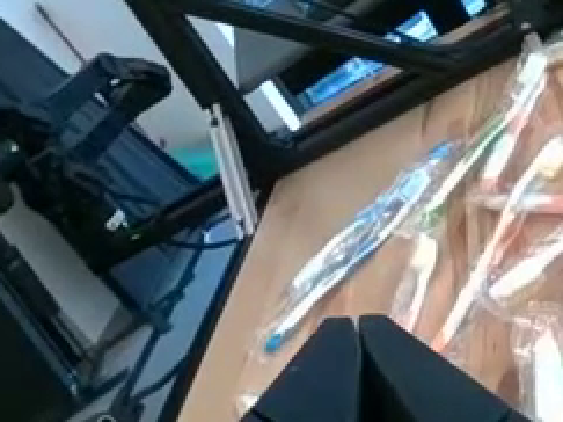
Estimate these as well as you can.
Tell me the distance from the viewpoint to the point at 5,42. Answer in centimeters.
330.1cm
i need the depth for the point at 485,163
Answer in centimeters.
55.5cm
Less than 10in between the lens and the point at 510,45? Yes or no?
No
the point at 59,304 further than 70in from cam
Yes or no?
Yes
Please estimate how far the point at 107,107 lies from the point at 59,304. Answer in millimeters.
2129mm
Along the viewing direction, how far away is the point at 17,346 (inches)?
109.6in
